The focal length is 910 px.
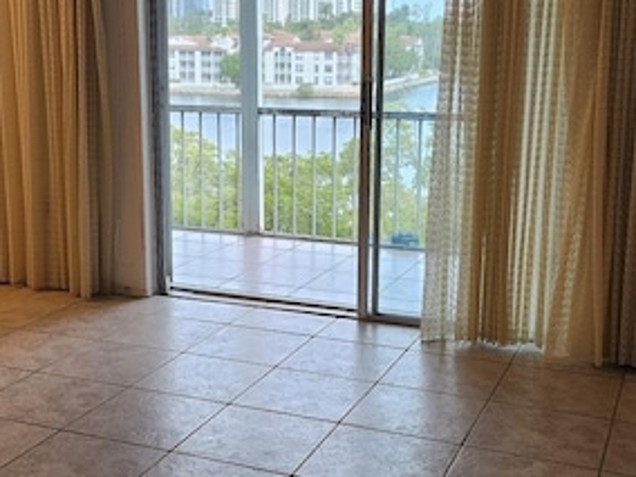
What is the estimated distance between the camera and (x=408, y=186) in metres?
4.40

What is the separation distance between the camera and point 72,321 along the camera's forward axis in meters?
4.28

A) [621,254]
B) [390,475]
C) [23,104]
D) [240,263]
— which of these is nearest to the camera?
[390,475]

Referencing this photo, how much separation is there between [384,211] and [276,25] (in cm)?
240

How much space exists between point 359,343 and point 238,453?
1213 millimetres

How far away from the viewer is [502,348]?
3966 millimetres

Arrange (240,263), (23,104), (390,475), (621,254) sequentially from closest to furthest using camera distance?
(390,475), (621,254), (23,104), (240,263)

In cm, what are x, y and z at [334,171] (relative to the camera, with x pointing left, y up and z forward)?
(-11, 46, 632)

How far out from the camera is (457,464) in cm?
291

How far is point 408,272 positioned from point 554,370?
127cm

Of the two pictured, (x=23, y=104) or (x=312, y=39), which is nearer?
(x=23, y=104)

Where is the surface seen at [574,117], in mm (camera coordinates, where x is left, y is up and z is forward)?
(-987, 468, 3591)

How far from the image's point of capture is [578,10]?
11.6 ft

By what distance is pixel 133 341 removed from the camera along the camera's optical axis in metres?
4.02

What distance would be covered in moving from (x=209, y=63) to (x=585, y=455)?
167 inches

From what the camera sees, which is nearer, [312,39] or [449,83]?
[449,83]

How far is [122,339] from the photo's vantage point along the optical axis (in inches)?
159

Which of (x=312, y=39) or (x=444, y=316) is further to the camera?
(x=312, y=39)

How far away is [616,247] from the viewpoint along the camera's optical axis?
3689 millimetres

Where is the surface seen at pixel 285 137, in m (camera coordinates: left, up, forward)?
(0.23, 0.71, 6.41)

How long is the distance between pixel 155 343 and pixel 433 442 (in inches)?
57.4

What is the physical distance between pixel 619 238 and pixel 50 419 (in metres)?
2.29

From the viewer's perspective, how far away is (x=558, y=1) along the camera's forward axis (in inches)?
141
